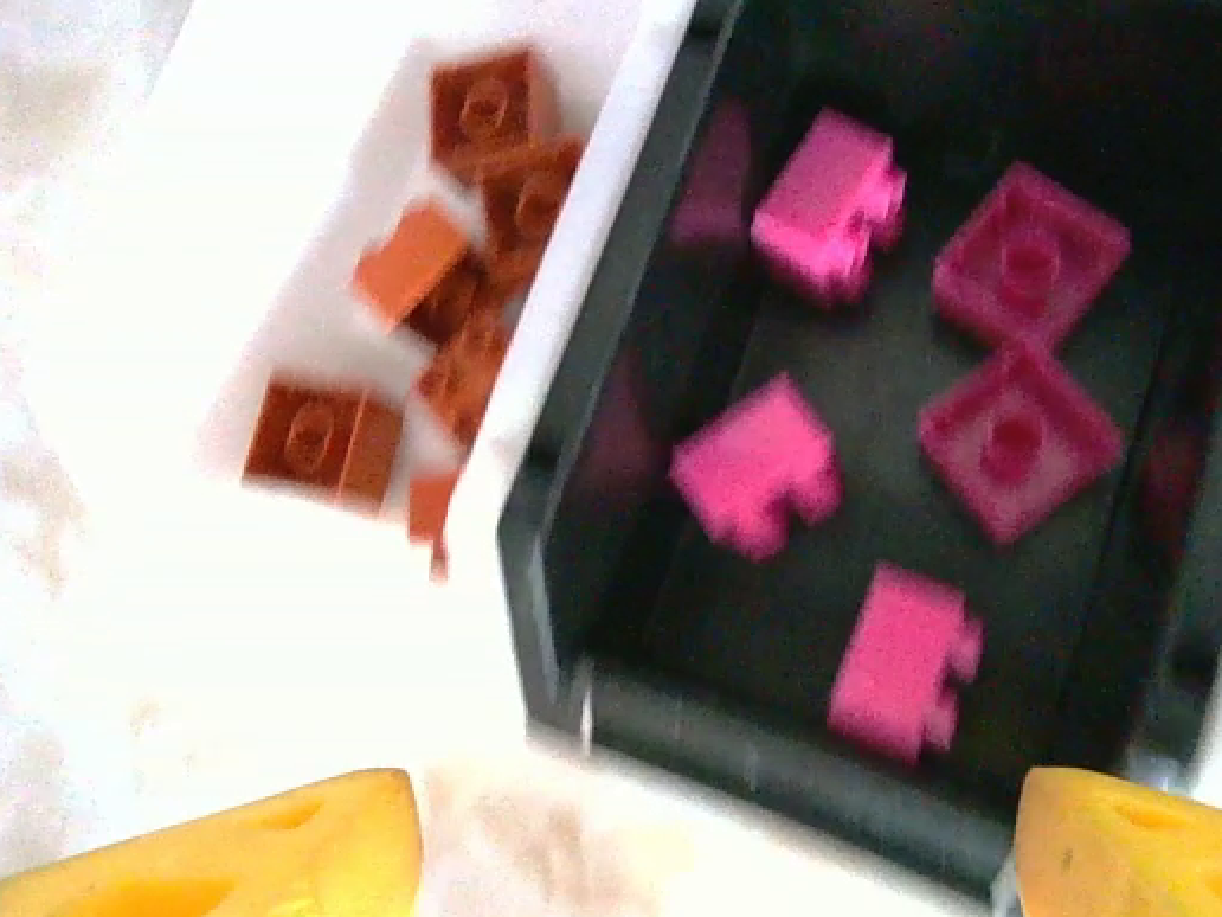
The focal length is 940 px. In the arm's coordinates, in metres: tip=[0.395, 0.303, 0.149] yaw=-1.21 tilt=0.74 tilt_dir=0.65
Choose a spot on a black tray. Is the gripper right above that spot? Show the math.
Black tray: at (1182, 86)
Going straight down, the gripper lands at: (834, 762)
Gap right in the picture ≈ 0.075 m
Gap up in the picture ≈ 0.129 m
Picture right, in the arm's axes = (cos(yaw), sin(yaw)) = (cos(-1.21), sin(-1.21)) = (0.353, -0.936)
Picture up, in the arm's axes = (-sin(yaw), cos(yaw)) = (0.936, 0.353)
Move = gap right · picture right + gap up · picture up = 0.075 · (0.353, -0.936) + 0.129 · (0.936, 0.353) = (0.147, -0.025) m
New position = tip + move = (0.395, 0.303) + (0.147, -0.025) = (0.542, 0.278) m
Distance to move = √(0.147² + (-0.025)²) = 0.149 m
Lined up (within 0.02 m)? 0.149 ≥ 0.02, so no
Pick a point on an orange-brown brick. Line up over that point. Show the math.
Orange-brown brick: at (330, 441)
Going straight down, the gripper lands at: (834, 762)
Gap right in the picture ≈ -0.132 m
Gap up in the picture ≈ 0.078 m
Picture right, in the arm's axes = (cos(yaw), sin(yaw)) = (cos(-1.21), sin(-1.21)) = (0.353, -0.936)
Picture up, in the arm's axes = (-sin(yaw), cos(yaw)) = (0.936, 0.353)
Move = gap right · picture right + gap up · picture up = -0.132 · (0.353, -0.936) + 0.078 · (0.936, 0.353) = (0.026, 0.151) m
New position = tip + move = (0.395, 0.303) + (0.026, 0.151) = (0.421, 0.454) m
Distance to move = √(0.026² + 0.151²) = 0.153 m
Lined up before the move (within 0.02 m)? 0.153 ≥ 0.02, so no
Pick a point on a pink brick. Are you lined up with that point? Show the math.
Pink brick: at (763, 465)
Going straight down, the gripper lands at: (834, 762)
Gap right in the picture ≈ -0.014 m
Gap up in the picture ≈ 0.062 m
Picture right, in the arm's axes = (cos(yaw), sin(yaw)) = (cos(-1.21), sin(-1.21)) = (0.353, -0.936)
Picture up, in the arm's axes = (-sin(yaw), cos(yaw)) = (0.936, 0.353)
Move = gap right · picture right + gap up · picture up = -0.014 · (0.353, -0.936) + 0.062 · (0.936, 0.353) = (0.053, 0.035) m
New position = tip + move = (0.395, 0.303) + (0.053, 0.035) = (0.448, 0.338) m
Distance to move = √(0.053² + 0.035²) = 0.064 m
Lined up (within 0.02 m)? 0.064 ≥ 0.02, so no
